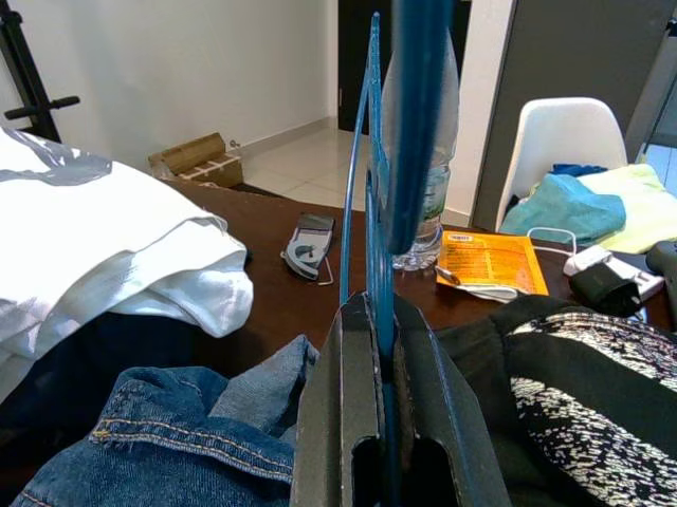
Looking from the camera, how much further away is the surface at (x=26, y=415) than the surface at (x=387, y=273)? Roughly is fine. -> Approximately 7 inches
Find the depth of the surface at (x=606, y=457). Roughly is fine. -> Approximately 7 inches
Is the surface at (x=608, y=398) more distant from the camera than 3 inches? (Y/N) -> Y
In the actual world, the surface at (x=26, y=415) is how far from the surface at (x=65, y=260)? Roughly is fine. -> Approximately 4 inches
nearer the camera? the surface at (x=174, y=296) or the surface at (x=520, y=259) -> The surface at (x=174, y=296)
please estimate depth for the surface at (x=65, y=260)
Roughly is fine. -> Approximately 10 inches
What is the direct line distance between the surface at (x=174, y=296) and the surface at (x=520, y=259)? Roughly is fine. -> Approximately 15 inches
